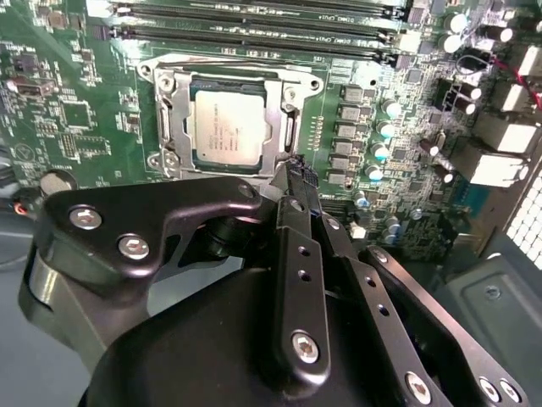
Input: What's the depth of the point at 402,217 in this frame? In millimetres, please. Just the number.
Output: 231
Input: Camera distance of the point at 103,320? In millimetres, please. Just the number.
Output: 65
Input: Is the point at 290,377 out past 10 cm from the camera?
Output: No.
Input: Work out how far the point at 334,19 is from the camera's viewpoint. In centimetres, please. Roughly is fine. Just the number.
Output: 17
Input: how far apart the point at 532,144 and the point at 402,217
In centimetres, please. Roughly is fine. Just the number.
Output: 8
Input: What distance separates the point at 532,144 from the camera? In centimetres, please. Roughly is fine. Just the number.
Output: 17
